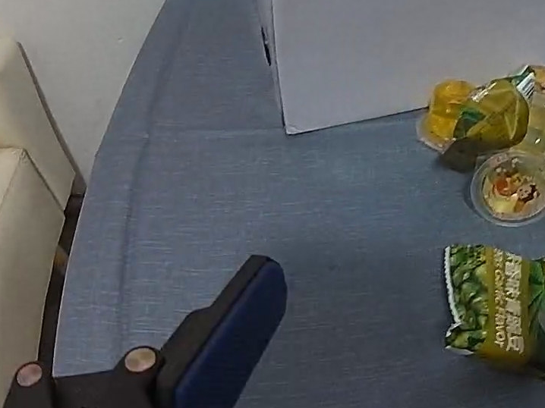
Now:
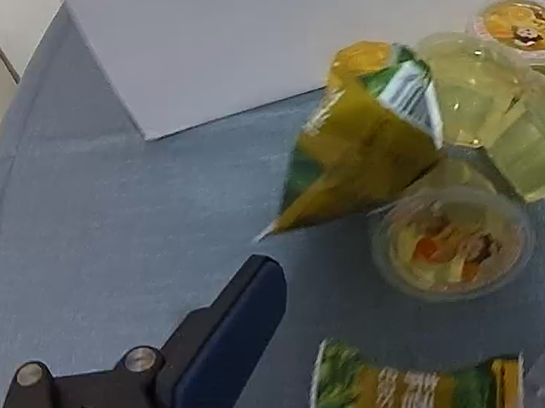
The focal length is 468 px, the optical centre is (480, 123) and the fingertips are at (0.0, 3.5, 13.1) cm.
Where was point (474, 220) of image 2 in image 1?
[529, 174]
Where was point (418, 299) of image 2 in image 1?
[494, 228]
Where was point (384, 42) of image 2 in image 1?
[465, 82]
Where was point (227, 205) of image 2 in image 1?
[359, 181]
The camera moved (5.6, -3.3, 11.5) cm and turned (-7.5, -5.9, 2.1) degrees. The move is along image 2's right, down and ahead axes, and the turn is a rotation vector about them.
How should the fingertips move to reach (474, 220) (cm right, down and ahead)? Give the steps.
Match in image 1: (529, 174)
Lens distortion: small
Corrected for the turn = (529, 174) rotated by (7.5, 5.9, -2.1) degrees = (579, 110)
Disparity in y = 110 - 220 = -110 px
Pixels from centre = 110 - 123 = -13 px
Depth = (focal length * move down - pixels from centre * move ahead) / disparity = (468 * (-3.3) - (-13) * 11.5) / (-110) = (-1544.4 - (-149.5)) / (-110) = -1394.9 / (-110) = 12.7 cm
Right of the camera = (x - centre x) * depth / focal length = (474 - 480) * 12.7 / 468 = -0.2 cm
Down from the camera = (y - centre y) * depth / focal length = (220 - 123) * 12.7 / 468 = 2.6 cm
Offset = (right, down, depth) - fingertips = (-0.2, 2.6, 12.7) - (0.0, 3.5, 13.1) = (-0.2, -0.9, -0.4) cm
Would closing now pinch that exact spot? yes
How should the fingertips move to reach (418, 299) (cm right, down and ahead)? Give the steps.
Match in image 1: (494, 228)
Lens distortion: small
Corrected for the turn = (494, 228) rotated by (7.5, 5.9, -2.1) degrees = (545, 164)
Disparity in y = 164 - 299 = -135 px
Pixels from centre = 164 - 123 = 41 px
Depth = (focal length * move down - pixels from centre * move ahead) / disparity = (468 * (-3.3) - 41 * 11.5) / (-135) = (-1544.4 - 471.5) / (-135) = -2015.9 / (-135) = 14.9 cm
Right of the camera: about -2.1 cm
Down from the camera: about 5.9 cm
Offset = (right, down, depth) - fingertips = (-2.1, 5.9, 14.9) - (0.0, 3.5, 13.1) = (-2.1, 2.4, 1.8) cm
Would closing now pinch that exact spot? no
